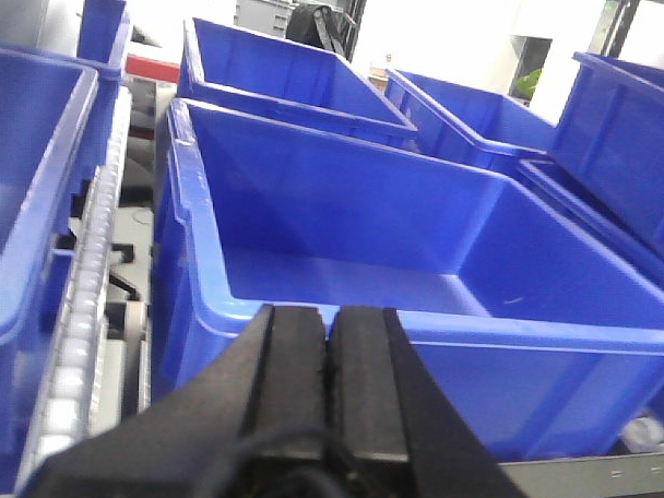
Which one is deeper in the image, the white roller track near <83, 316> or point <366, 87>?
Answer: My answer is point <366, 87>.
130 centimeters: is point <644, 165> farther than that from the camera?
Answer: Nope
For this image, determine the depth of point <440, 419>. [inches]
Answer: That's 3.3 inches.
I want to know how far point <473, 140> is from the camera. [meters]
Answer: 0.900 meters.
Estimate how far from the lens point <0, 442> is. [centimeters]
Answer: Roughly 32.3 centimeters.
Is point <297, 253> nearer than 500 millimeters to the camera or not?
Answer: Nope
